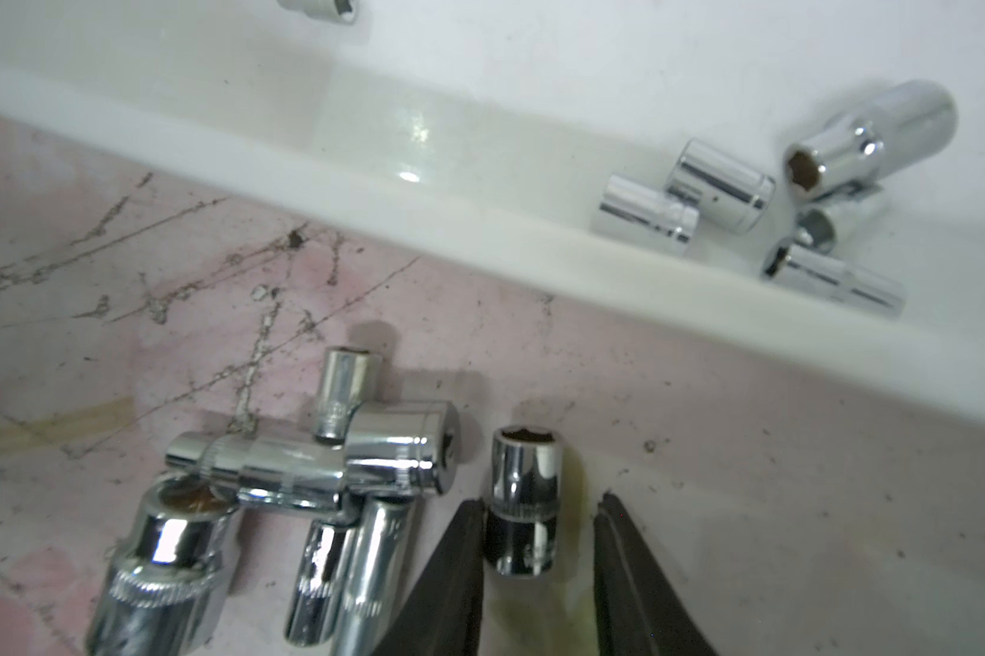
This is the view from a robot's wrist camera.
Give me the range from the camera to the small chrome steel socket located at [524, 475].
0.089 m.
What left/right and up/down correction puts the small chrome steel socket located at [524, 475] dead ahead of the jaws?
Left: 0.002 m, then up: 0.014 m.
